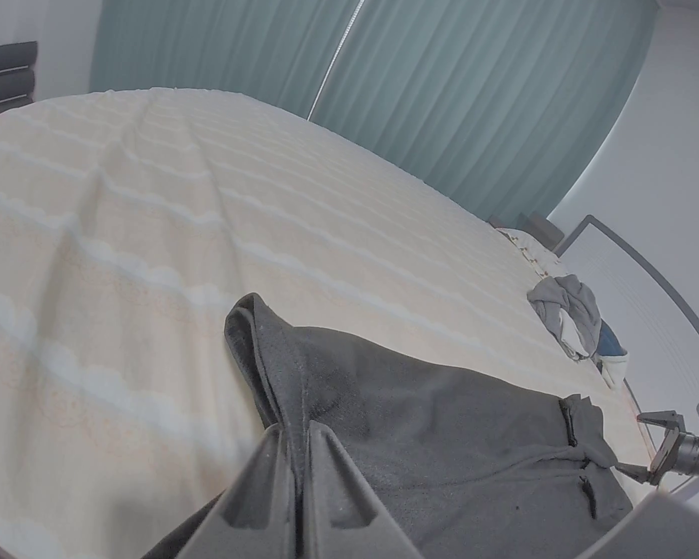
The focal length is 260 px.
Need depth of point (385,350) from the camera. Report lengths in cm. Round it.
18

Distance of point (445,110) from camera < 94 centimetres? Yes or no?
no

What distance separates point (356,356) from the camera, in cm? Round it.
16

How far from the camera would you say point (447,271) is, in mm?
405

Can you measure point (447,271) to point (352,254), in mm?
195

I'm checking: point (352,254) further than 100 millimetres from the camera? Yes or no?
yes

